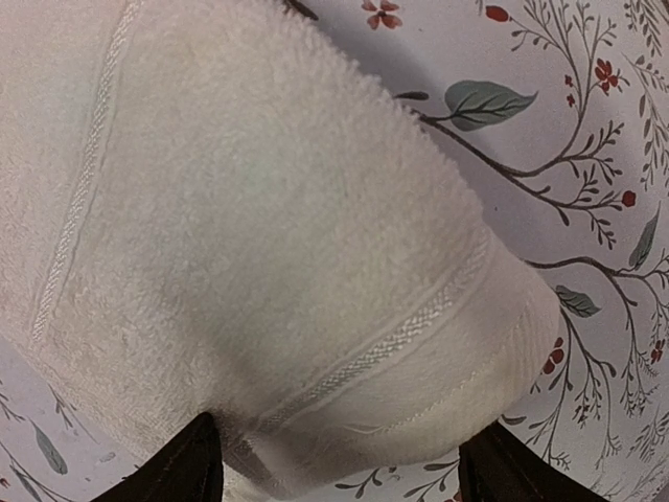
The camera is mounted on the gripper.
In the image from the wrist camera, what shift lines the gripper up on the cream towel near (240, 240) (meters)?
Left by 0.023 metres; up by 0.055 metres

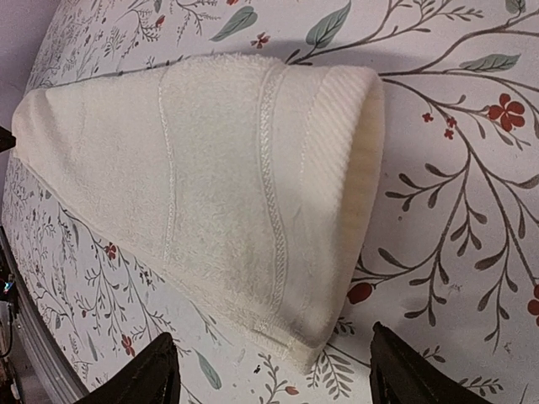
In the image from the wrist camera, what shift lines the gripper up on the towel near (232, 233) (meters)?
Left by 0.018 metres; up by 0.021 metres

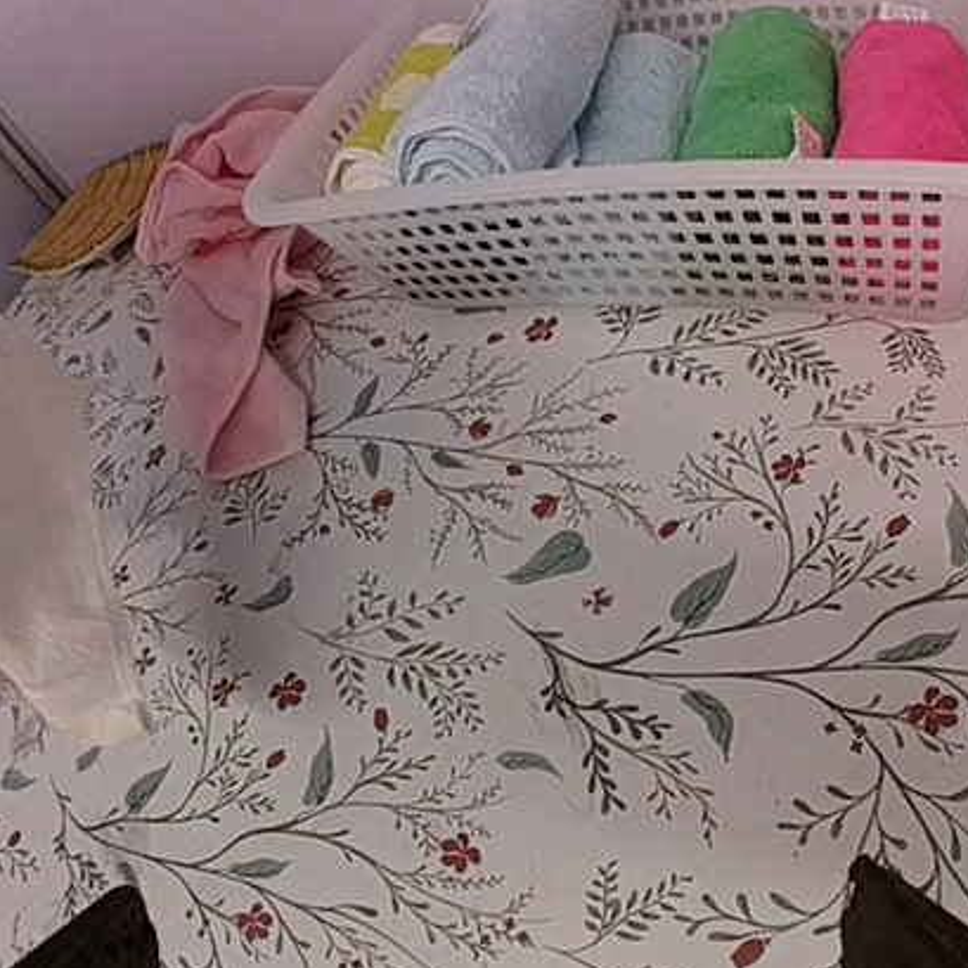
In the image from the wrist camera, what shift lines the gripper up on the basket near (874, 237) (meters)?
Right by 0.131 metres; up by 0.072 metres

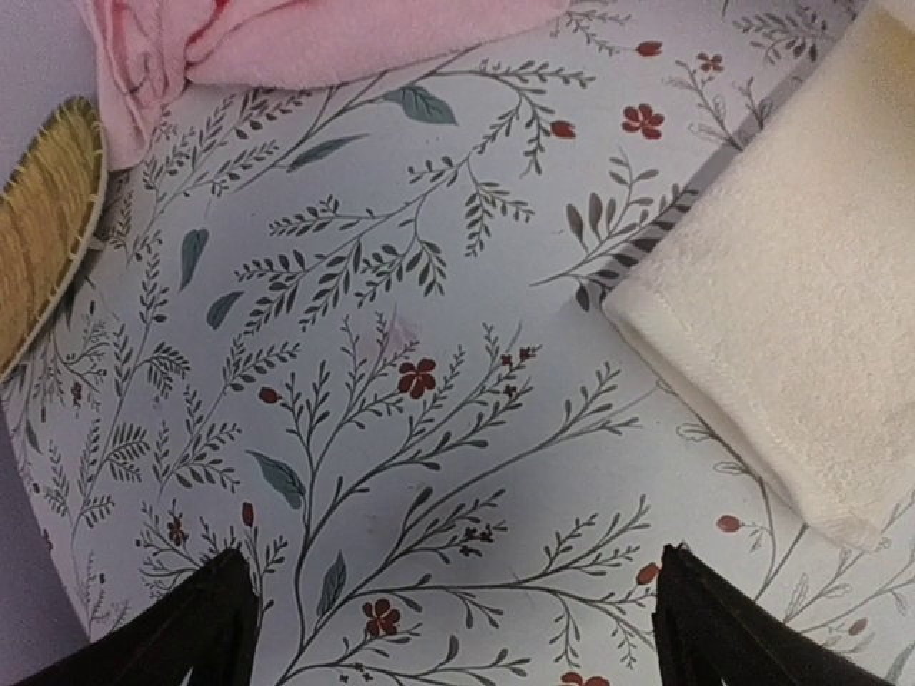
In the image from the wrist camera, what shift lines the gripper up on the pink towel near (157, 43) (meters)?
Left by 0.160 metres; up by 0.144 metres

